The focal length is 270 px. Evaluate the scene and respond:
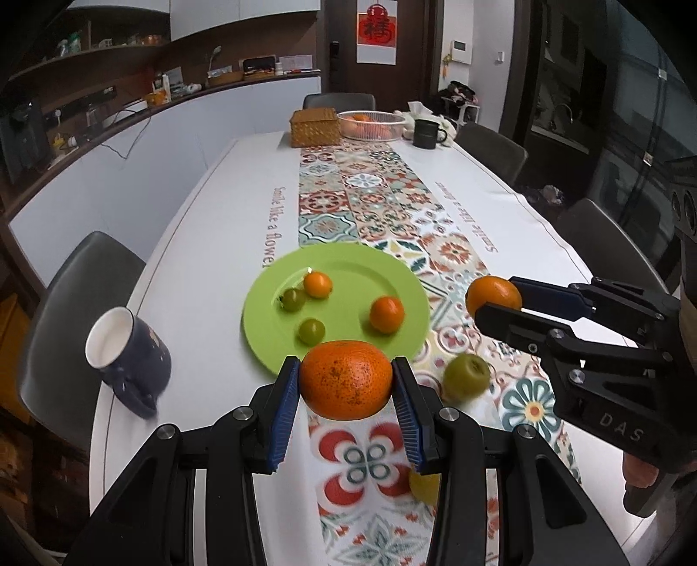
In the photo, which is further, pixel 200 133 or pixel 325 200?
pixel 200 133

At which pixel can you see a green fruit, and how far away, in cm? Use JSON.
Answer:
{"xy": [467, 377], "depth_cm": 22.4}

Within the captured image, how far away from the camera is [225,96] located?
1301mm

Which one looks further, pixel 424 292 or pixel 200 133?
pixel 200 133

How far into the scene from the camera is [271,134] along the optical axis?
0.913 metres

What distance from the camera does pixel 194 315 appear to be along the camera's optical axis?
32.2 centimetres

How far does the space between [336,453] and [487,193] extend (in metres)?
0.655

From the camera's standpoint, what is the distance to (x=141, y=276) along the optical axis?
371 mm

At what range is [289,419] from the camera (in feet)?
0.294

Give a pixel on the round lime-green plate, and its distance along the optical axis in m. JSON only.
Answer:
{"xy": [349, 261], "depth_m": 0.368}

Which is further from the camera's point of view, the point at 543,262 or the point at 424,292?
the point at 543,262

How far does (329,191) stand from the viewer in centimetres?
54.2

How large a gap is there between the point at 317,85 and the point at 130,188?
1323mm

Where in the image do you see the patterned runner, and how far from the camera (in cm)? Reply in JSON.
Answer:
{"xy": [384, 196], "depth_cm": 52.7}

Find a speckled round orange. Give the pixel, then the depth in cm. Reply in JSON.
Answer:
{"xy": [346, 379], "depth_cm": 9.9}

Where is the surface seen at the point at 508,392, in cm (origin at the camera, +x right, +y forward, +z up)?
(18.5, 25.0, -10.9)

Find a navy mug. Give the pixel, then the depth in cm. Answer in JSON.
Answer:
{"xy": [126, 353], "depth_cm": 19.1}

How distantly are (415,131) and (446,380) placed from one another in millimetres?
841

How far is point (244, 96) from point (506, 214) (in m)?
1.761

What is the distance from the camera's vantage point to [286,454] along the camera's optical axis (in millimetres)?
216

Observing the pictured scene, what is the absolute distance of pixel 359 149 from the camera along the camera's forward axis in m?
0.745

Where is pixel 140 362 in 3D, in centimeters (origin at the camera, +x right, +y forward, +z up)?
(-20.9, 20.9, -6.8)
